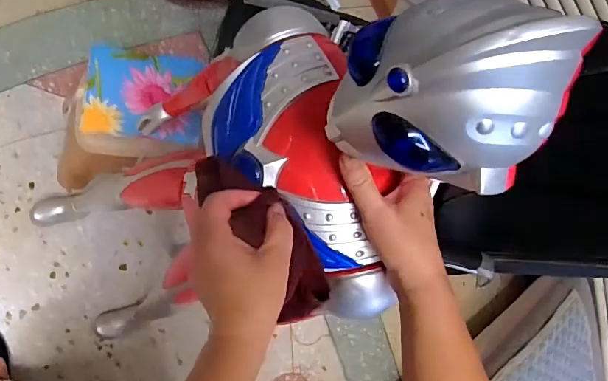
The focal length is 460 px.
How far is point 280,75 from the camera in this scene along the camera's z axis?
1.212 feet

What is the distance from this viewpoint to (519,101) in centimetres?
21.9

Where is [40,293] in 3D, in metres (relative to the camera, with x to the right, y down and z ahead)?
(-0.608, 0.223, 0.903)

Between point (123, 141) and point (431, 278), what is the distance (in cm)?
70.0

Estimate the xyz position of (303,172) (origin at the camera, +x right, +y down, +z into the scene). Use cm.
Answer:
(0.0, -1.4, 36.4)

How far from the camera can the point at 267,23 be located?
0.403 meters

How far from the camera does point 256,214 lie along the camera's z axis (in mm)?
341

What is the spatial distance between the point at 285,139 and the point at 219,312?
149 millimetres

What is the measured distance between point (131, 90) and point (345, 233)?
0.667m

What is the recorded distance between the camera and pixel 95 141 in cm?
82.5

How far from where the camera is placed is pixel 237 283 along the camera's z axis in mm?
301

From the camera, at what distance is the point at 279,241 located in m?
0.326

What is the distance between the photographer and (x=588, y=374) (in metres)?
1.408

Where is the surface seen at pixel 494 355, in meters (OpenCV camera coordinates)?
(0.606, 0.469, 1.244)

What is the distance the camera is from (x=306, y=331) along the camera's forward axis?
1.232 metres
